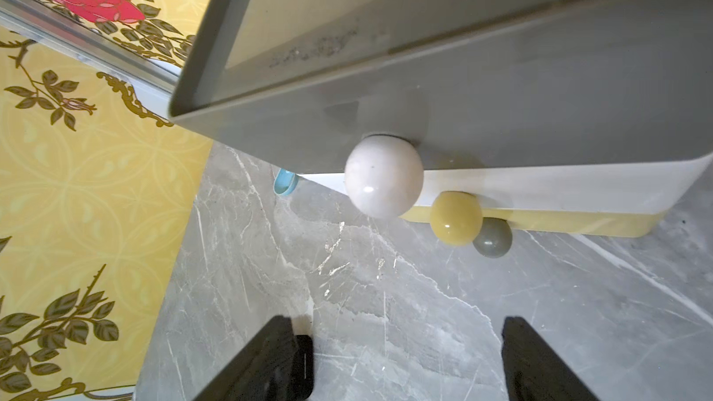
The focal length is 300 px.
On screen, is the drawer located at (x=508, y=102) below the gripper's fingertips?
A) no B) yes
A
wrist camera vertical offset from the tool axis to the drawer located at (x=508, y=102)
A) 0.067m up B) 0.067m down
A
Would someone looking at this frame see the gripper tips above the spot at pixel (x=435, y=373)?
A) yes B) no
A
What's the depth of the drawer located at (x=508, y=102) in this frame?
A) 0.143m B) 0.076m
B
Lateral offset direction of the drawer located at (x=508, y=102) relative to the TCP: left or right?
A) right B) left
A
